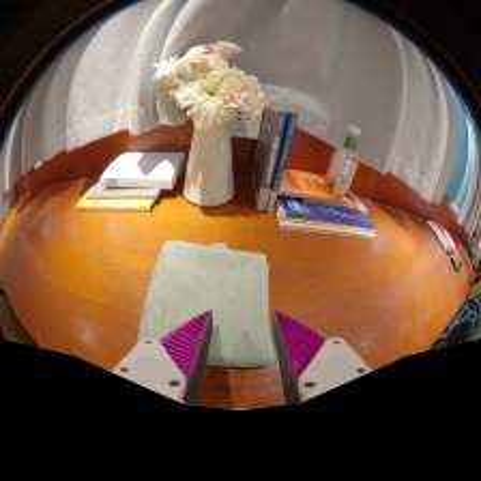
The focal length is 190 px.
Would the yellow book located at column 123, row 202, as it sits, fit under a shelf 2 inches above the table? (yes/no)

Yes.

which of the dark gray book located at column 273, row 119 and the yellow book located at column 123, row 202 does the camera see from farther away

It's the yellow book.

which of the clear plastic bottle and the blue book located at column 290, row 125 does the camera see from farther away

The clear plastic bottle, it's more distant.

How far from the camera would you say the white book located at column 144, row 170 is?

The camera is 16.4 inches from the white book located at column 144, row 170.

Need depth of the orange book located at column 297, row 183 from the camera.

That's 18.6 inches.

